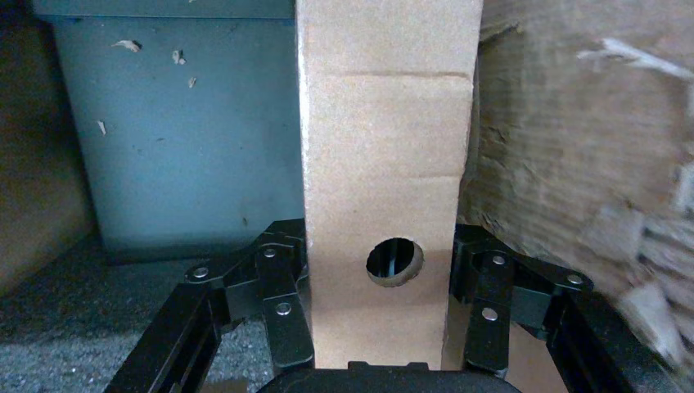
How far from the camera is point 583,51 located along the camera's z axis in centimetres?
10.3

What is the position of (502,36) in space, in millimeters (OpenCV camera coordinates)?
(57, -61, 132)

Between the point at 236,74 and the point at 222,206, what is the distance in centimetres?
10.3

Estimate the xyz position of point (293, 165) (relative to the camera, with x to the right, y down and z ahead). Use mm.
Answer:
(-45, -28, 287)

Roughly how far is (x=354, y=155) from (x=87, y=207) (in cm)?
29.7

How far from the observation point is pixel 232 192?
28.6 cm

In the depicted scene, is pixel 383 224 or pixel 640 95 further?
pixel 383 224

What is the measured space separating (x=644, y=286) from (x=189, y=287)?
0.123m

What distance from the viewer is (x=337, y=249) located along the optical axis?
0.402ft

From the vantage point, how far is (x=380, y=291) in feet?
0.420

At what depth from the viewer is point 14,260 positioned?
244 mm

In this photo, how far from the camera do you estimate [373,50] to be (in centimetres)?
10.5

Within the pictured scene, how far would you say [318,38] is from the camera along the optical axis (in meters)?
0.102

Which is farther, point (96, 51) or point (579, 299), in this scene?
point (96, 51)

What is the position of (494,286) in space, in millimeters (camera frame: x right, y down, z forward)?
(41, 24, 100)

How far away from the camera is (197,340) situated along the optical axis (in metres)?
0.091

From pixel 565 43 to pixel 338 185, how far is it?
8.2 centimetres

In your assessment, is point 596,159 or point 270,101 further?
point 270,101

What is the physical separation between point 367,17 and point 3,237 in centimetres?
28.3

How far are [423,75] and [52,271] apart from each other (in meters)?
0.300

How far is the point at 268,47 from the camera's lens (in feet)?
0.835

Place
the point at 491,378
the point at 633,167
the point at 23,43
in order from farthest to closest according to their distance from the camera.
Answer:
the point at 23,43
the point at 633,167
the point at 491,378

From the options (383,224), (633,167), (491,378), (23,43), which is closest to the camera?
(491,378)
